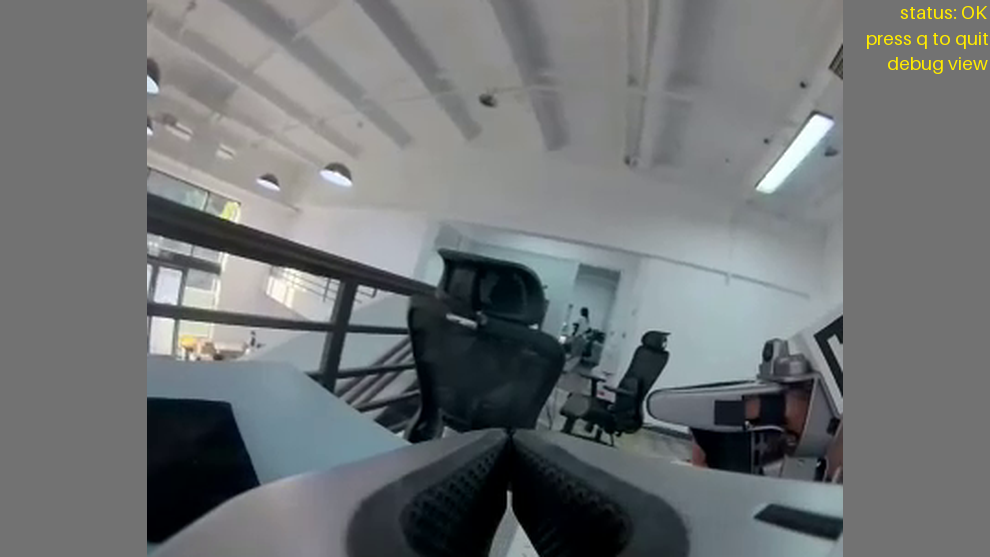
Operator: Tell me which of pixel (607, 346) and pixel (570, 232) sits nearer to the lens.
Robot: pixel (570, 232)
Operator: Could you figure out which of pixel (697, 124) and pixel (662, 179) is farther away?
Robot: pixel (662, 179)
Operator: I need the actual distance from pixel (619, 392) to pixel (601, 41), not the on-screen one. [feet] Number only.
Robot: 10.4
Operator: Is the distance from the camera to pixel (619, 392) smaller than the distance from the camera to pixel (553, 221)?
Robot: Yes
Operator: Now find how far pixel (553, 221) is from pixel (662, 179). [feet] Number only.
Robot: 5.4
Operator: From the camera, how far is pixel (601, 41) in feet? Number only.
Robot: 7.0
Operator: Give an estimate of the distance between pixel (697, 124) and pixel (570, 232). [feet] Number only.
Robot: 6.9
